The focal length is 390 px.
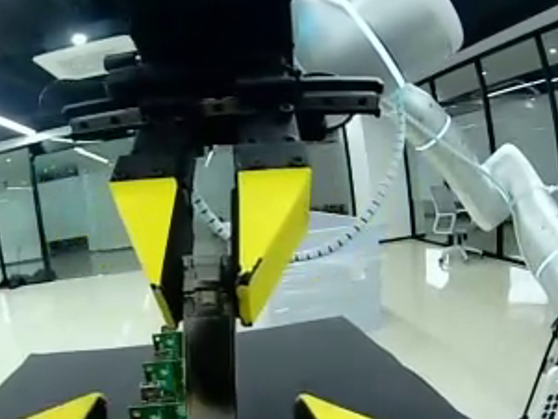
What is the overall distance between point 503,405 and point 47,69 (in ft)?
14.764

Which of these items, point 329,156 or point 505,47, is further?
point 329,156

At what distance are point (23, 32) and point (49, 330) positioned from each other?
280.9 cm

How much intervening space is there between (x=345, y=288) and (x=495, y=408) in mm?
1328

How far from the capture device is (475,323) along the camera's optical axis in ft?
8.720

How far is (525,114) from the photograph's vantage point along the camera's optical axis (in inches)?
152.97

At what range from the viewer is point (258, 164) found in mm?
132

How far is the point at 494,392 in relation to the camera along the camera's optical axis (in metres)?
1.684

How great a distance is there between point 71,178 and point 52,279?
61.68 inches

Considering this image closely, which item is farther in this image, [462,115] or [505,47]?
[462,115]

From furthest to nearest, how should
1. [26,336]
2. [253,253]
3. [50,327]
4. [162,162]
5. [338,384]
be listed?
[50,327]
[26,336]
[338,384]
[162,162]
[253,253]

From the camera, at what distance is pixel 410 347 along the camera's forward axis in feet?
7.847

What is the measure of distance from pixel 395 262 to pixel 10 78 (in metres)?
5.114

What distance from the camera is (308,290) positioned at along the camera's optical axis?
2.526 metres

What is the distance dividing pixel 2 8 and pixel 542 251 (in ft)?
11.167

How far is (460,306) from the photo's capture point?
3063 mm

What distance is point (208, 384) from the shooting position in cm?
9.1

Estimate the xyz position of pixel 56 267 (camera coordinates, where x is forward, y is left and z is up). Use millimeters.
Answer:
(5058, 3273, -818)

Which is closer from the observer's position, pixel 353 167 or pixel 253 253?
pixel 253 253

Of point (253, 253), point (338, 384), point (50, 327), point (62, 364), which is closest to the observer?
point (253, 253)

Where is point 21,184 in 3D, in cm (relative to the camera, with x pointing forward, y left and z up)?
(505.4, 390.7, 48.8)

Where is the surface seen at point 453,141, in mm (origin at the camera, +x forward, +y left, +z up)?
(720, -351, 140)

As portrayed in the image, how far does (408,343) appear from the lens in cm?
245.9
